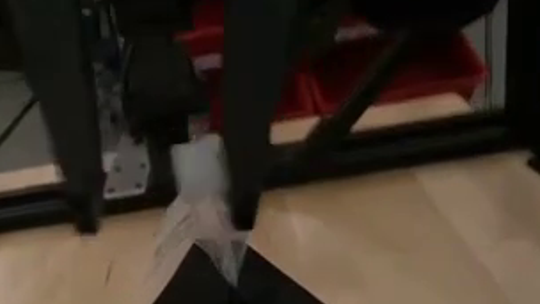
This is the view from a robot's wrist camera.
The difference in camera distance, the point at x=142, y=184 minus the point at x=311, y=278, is 151 mm.
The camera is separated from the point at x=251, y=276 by 88 mm.
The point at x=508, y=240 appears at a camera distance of 487 mm.
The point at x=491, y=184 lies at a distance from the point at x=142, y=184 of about 344 mm.
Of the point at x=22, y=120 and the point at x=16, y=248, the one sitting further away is the point at x=22, y=120.
